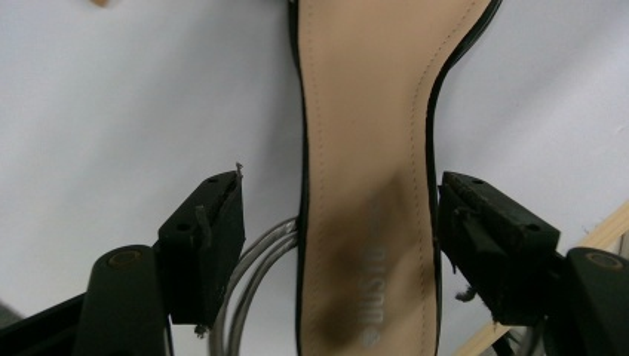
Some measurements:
The surface at (159, 125) is at a depth of 6 inches.
From the look of it, the surface at (43, 223) is 6 inches from the camera.
As the crow flies, the surface at (43, 223) to the surface at (159, 125) is 3 inches.
The distance between the lens and the surface at (215, 54) is 6 inches.
